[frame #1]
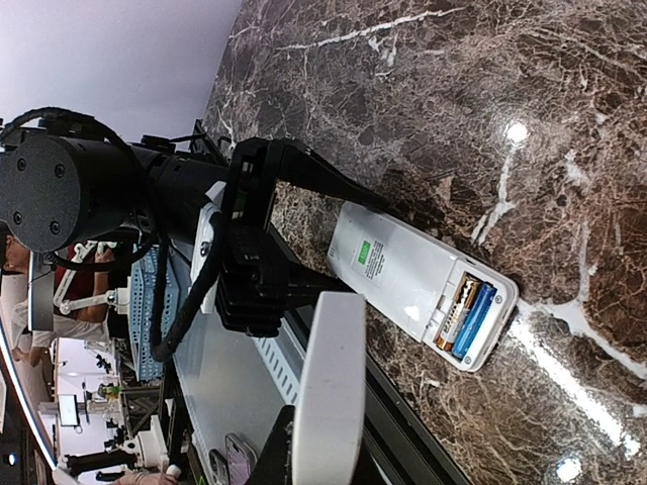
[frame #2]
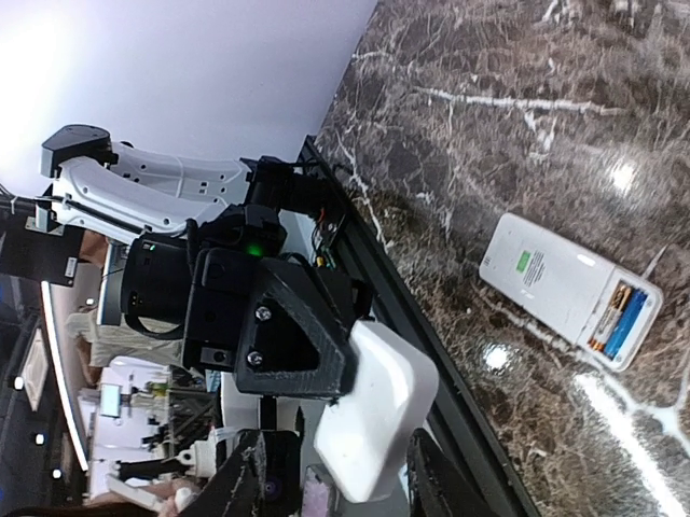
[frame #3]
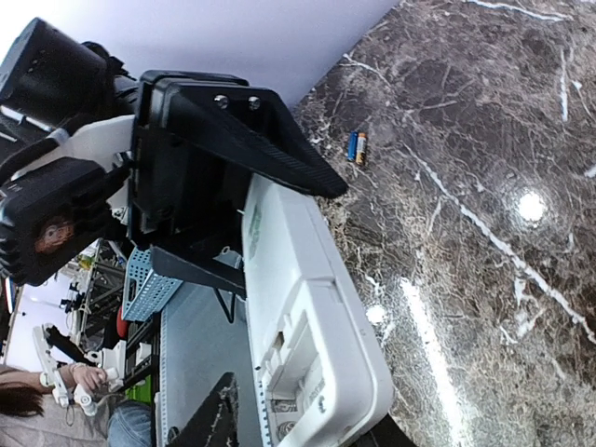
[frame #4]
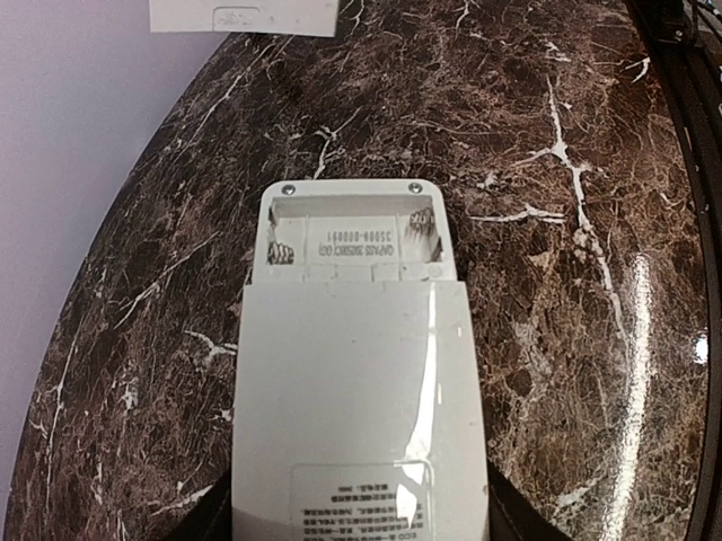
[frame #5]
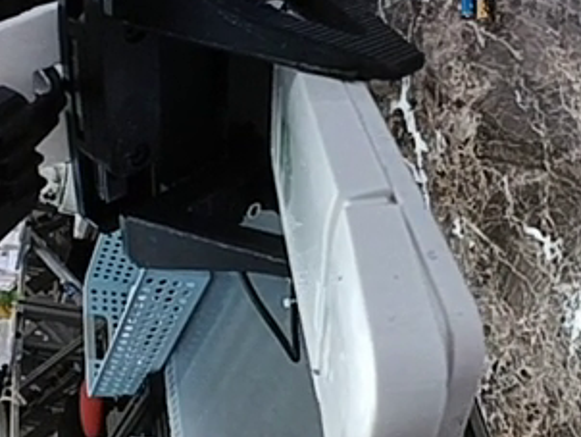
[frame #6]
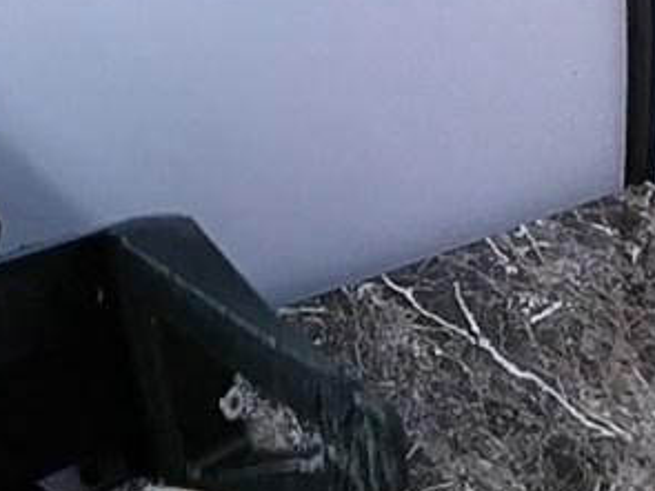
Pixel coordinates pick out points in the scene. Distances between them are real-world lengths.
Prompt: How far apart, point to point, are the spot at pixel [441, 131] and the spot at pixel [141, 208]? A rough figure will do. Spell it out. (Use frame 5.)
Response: twenty-six centimetres

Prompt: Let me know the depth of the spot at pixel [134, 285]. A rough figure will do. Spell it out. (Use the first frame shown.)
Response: eighty-two centimetres

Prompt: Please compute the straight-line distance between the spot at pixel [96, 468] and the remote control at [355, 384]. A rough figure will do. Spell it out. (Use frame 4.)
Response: thirty-nine centimetres

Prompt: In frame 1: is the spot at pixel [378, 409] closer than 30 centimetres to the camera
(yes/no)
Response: yes

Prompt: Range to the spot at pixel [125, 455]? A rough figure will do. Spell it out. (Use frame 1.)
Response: seventy-five centimetres

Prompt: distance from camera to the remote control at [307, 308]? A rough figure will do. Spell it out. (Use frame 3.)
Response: eight centimetres

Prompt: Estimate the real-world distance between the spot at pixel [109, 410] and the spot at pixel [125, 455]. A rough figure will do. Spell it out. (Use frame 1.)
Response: two hundred forty-five centimetres

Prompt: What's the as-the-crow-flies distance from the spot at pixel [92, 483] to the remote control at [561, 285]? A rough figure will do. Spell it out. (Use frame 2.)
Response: three hundred sixty centimetres

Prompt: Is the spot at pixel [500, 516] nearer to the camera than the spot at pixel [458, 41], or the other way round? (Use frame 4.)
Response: the spot at pixel [500, 516]

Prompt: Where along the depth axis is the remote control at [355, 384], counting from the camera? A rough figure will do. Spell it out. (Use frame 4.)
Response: eight centimetres

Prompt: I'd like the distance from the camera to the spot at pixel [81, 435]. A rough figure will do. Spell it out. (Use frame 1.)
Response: two hundred forty-five centimetres

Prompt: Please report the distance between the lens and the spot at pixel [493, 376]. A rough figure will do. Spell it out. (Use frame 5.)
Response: thirty-four centimetres

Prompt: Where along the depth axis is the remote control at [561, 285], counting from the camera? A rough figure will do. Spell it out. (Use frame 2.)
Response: twenty-one centimetres

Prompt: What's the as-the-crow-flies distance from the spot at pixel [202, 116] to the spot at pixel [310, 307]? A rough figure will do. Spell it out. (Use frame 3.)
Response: eight centimetres

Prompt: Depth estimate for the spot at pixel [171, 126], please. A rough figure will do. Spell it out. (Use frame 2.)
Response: sixty-four centimetres

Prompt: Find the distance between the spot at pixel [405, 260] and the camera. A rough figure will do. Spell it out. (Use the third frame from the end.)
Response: nine centimetres

